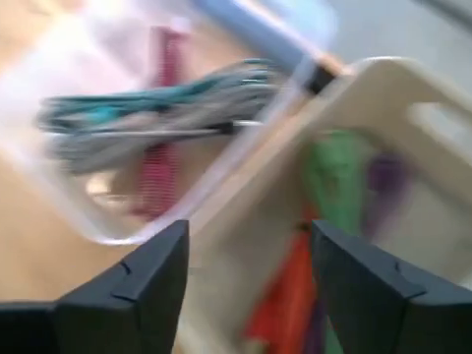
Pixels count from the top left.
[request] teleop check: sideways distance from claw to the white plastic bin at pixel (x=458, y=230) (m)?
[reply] 0.153 meters right
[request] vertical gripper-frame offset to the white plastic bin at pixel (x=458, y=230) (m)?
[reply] 0.057 meters down
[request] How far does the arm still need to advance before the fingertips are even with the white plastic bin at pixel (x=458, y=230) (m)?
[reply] around 0.097 meters
